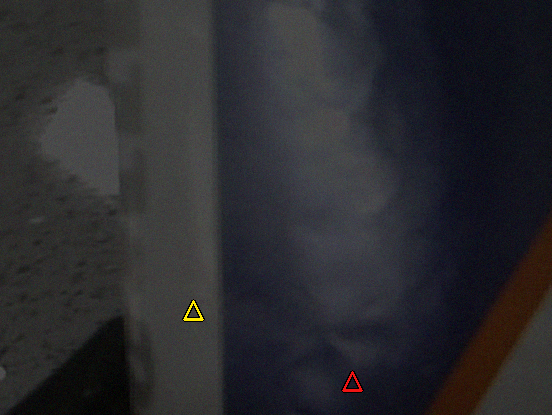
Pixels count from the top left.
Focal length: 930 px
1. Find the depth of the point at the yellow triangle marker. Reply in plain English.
The distance from the camera to the point at the yellow triangle marker is 8.7 centimeters.
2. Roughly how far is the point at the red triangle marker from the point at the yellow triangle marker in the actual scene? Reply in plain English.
The actual distance between the point at the red triangle marker and the point at the yellow triangle marker is close to 1.6 centimeters.
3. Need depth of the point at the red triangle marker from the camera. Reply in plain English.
The point at the red triangle marker has a depth from the camera of 8.3 centimeters.
